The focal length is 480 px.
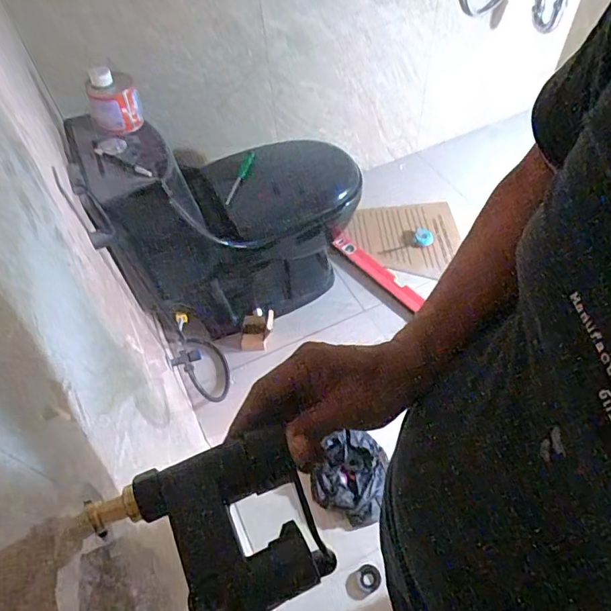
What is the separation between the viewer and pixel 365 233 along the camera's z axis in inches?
64.48

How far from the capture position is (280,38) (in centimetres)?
141.7

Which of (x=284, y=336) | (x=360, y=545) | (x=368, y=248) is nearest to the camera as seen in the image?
(x=360, y=545)

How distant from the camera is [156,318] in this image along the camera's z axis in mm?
1230

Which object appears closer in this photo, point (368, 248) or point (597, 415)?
point (597, 415)

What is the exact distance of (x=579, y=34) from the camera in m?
1.984

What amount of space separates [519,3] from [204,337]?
161.9 cm

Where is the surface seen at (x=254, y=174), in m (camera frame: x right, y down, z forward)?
(-0.132, -0.338, 1.234)

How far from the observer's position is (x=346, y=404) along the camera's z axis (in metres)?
0.361

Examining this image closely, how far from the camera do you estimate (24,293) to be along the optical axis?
0.364 metres

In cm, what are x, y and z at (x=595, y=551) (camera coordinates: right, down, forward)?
(19.9, 16.9, 33.0)

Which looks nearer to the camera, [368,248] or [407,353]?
[407,353]

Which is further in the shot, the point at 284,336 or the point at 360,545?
the point at 284,336

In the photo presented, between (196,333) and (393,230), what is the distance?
758mm

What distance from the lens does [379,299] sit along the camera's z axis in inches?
60.02

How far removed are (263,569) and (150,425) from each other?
100.2 centimetres

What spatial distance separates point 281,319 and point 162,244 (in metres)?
0.501

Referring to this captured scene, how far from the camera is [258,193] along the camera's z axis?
1.227 metres

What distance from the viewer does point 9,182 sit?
18.40 inches

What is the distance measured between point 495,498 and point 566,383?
10.3 cm

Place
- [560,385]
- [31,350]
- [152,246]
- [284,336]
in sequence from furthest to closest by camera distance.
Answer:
1. [284,336]
2. [152,246]
3. [560,385]
4. [31,350]

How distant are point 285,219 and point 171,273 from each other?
317 mm

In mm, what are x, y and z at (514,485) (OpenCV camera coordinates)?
(160, 137, 367)
